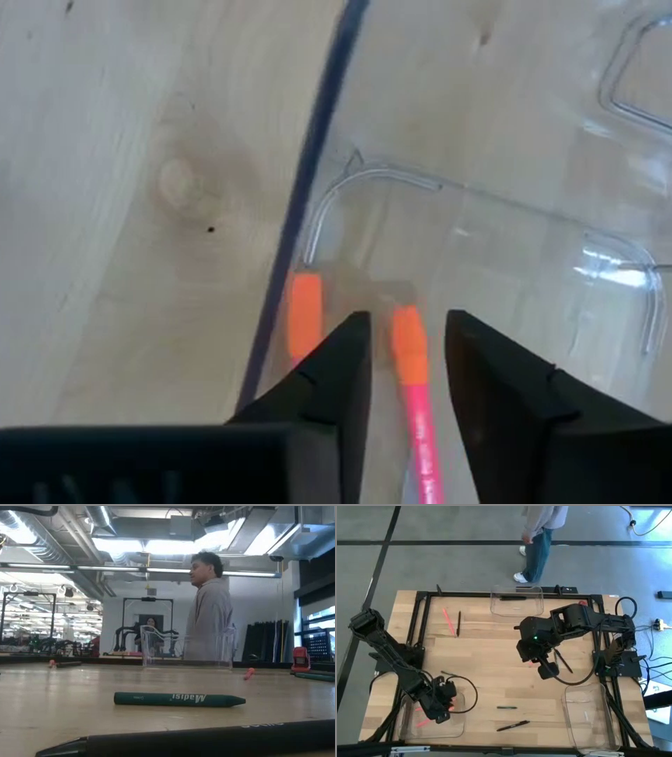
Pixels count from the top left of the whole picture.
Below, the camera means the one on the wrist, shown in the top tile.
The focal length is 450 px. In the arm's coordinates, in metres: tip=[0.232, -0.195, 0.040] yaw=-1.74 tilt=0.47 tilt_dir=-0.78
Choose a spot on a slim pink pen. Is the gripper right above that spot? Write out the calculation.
Slim pink pen: at (412, 399)
Going straight down, the gripper lands at: (353, 315)
Gap right in the image ≈ 0.019 m
Gap up in the image ≈ -0.029 m
Image right, in the arm's axes = (cos(yaw), sin(yaw)) = (cos(-1.74), sin(-1.74)) = (-0.168, -0.986)
Image up, in the arm's axes = (-sin(yaw), cos(yaw)) = (0.986, -0.168)
Move = gap right * image right + gap up * image up = 0.019 * (-0.168, -0.986) + (-0.029) * (0.986, -0.168) = (-0.032, -0.014) m
Goal = tip + move = (0.232, -0.195) + (-0.032, -0.014) = (0.200, -0.209) m
Distance to move = sqrt((-0.032)^2 + (-0.014)^2) = 0.035 m
Lined up (within 0.02 m)? 0.035 >= 0.02, so no
